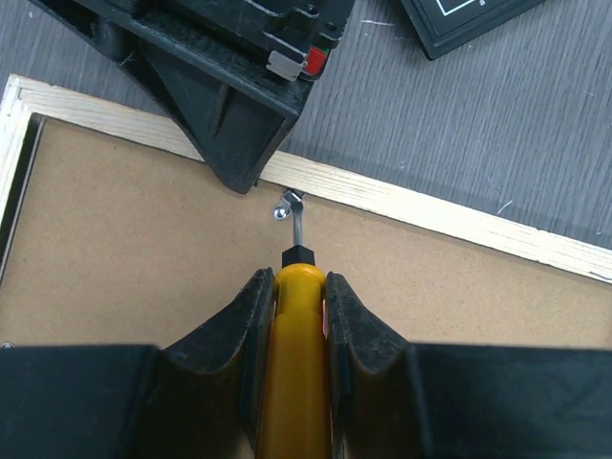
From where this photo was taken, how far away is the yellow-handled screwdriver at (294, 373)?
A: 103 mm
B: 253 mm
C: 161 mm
A
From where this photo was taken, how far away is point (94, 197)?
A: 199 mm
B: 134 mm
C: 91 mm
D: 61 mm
A
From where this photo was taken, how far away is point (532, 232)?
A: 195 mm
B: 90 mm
A
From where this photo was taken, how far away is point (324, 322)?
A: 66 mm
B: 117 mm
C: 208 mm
B
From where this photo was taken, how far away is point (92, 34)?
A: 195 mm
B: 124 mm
B
